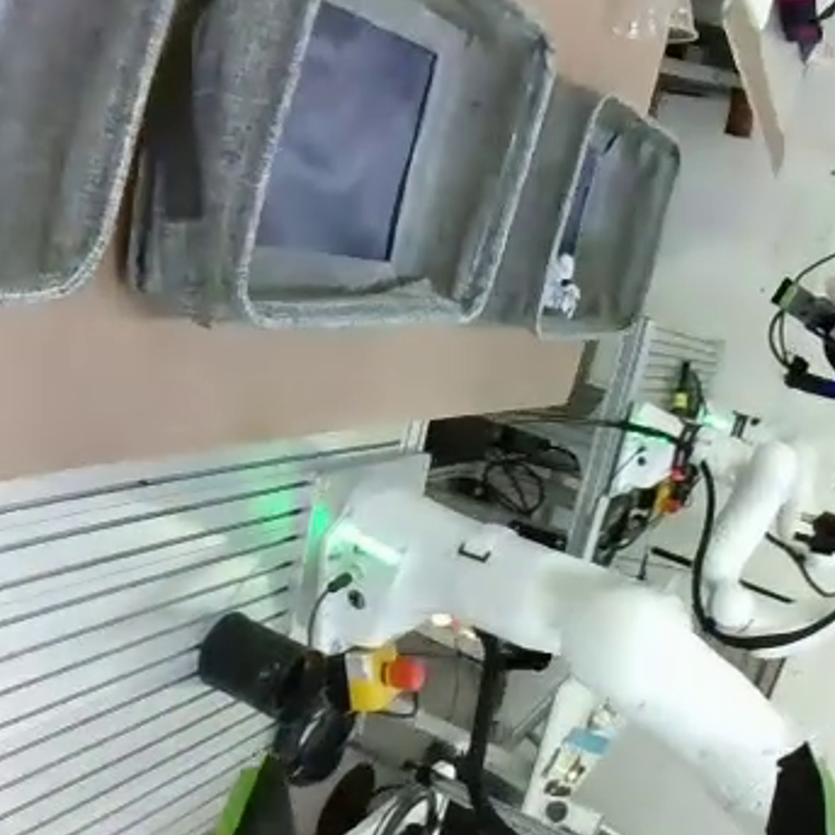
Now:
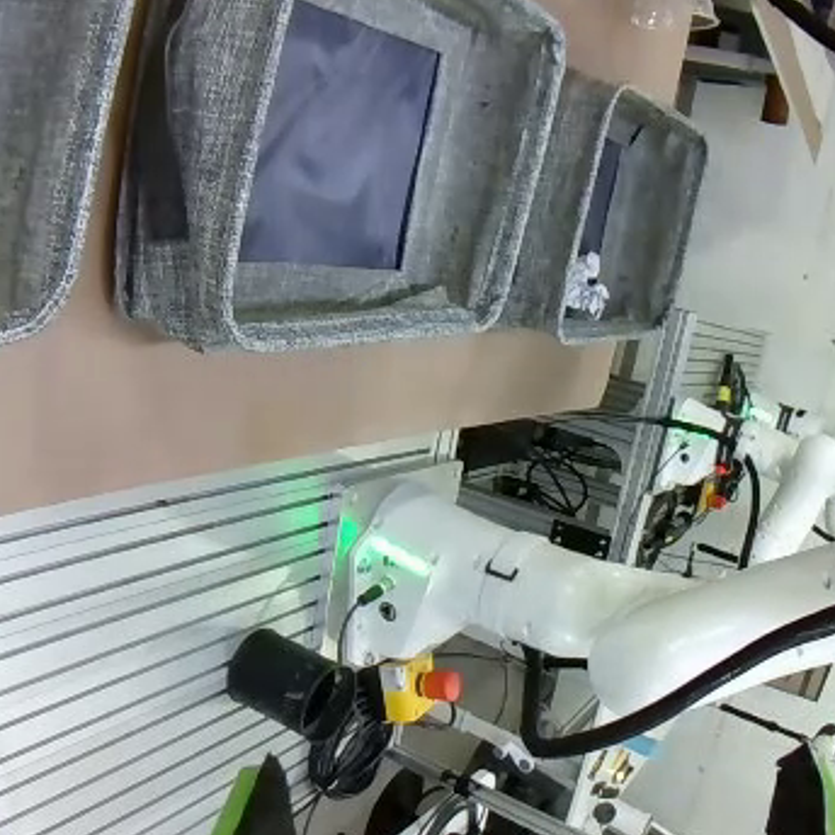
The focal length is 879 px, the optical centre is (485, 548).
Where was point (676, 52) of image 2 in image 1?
[653, 62]
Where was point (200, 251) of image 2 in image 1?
[217, 228]
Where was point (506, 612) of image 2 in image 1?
[475, 600]
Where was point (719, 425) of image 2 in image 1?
[676, 430]
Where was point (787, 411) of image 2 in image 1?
[742, 419]
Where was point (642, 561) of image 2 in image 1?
[597, 562]
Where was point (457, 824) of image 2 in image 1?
[417, 814]
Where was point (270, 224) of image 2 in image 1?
[273, 210]
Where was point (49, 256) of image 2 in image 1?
[82, 222]
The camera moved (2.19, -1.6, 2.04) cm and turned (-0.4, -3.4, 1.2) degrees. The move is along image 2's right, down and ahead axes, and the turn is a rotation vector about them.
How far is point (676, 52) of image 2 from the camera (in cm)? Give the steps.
Match in image 1: (653, 62)
Lens distortion: too large to triangulate
Depth ≈ 90.0 cm
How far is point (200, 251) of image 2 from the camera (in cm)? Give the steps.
Match in image 1: (217, 228)
Lens distortion: too large to triangulate
Depth ≈ 35.7 cm
